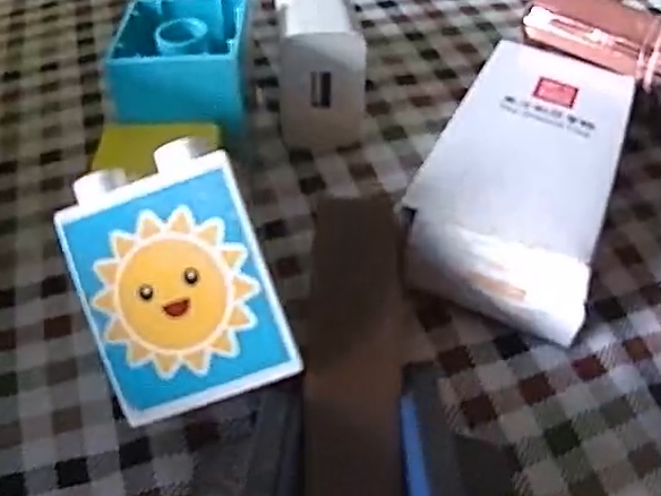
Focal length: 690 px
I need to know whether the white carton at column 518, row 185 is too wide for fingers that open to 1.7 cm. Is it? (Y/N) Y
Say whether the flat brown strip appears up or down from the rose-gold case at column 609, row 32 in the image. down
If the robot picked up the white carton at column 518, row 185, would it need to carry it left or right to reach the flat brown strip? left
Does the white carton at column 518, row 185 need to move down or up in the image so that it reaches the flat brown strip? down
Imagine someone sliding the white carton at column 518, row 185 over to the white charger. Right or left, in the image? left
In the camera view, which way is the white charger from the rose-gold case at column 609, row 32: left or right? left
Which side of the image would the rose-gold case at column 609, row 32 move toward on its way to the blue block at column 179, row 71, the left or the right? left
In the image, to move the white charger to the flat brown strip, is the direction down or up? down
